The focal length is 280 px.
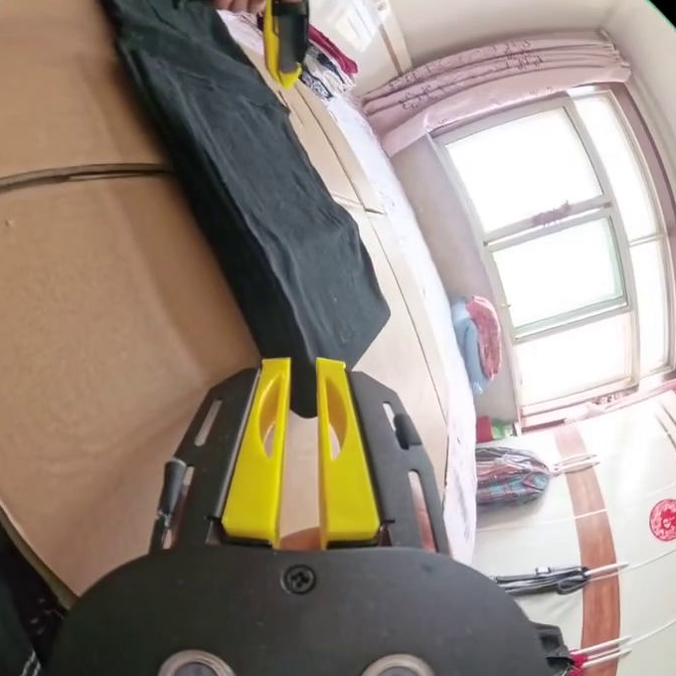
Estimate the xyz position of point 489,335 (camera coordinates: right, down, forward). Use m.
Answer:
(1.366, -0.042, 2.339)

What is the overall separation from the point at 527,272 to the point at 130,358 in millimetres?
3528

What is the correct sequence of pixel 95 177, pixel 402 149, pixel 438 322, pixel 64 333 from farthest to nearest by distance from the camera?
1. pixel 402 149
2. pixel 438 322
3. pixel 95 177
4. pixel 64 333

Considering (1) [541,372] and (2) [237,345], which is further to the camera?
(1) [541,372]

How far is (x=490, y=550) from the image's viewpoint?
1.690 meters

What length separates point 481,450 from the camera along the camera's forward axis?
254.3cm

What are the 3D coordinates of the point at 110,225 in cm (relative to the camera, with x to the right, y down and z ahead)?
(-17.2, -9.4, 16.1)

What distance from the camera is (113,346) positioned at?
0.147m

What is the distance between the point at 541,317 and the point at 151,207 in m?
3.689

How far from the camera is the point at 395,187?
1979 mm

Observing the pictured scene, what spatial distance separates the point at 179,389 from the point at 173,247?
0.414 ft

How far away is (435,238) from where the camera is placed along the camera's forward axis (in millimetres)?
2711

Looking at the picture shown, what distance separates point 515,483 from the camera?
200.3 centimetres

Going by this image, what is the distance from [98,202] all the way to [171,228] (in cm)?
7.1

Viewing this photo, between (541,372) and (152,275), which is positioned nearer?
(152,275)

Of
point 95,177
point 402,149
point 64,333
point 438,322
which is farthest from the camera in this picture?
point 402,149

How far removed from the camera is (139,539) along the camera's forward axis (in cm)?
11.8

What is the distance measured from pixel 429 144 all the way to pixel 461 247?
1.071 meters

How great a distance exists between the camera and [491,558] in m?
1.614

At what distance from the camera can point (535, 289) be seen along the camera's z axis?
277.1 centimetres

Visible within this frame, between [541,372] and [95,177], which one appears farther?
[541,372]

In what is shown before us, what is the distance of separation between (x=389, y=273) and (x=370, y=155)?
1191 millimetres

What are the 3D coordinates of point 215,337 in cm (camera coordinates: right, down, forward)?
(-10.7, -0.2, 22.8)
